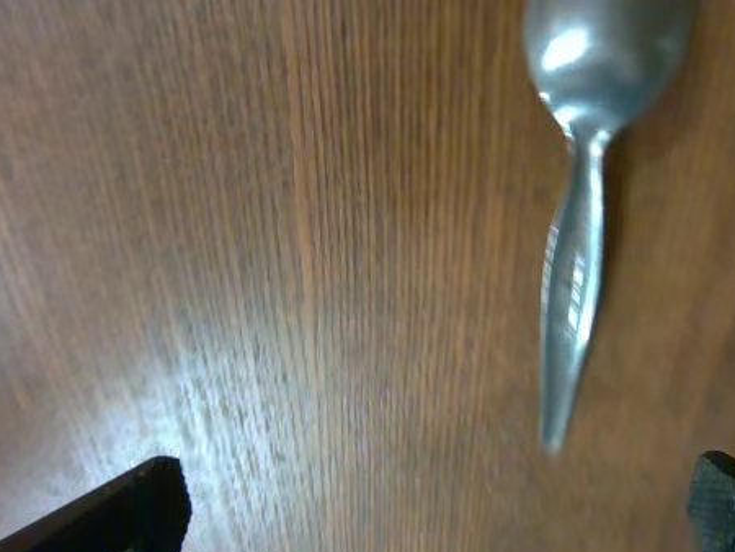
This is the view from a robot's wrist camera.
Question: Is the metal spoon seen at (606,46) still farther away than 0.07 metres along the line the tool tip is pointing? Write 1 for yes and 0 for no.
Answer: 0

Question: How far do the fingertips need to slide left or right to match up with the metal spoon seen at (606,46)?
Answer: 32 millimetres to the right

